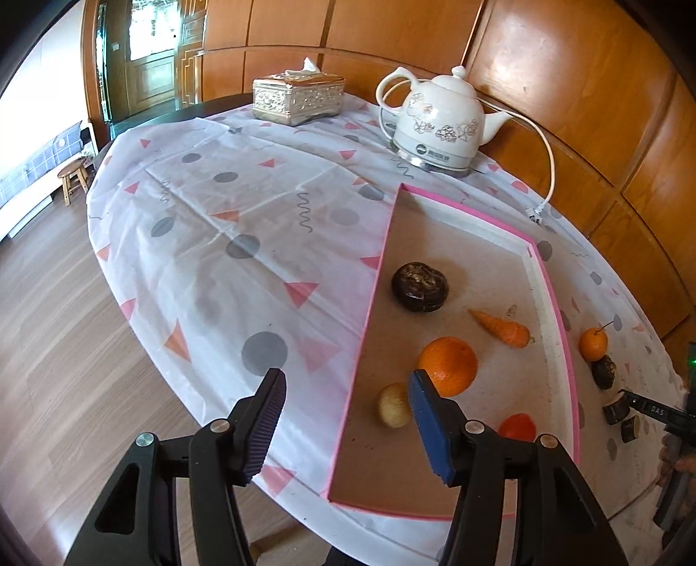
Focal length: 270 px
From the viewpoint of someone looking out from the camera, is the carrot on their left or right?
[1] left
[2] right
[2] right
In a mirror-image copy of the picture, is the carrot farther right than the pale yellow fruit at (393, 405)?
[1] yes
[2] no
[2] no
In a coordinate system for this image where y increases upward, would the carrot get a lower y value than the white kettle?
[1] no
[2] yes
[2] yes
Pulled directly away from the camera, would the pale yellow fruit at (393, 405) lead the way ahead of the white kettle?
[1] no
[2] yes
[1] no
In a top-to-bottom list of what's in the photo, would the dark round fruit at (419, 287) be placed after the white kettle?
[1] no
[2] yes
[2] yes
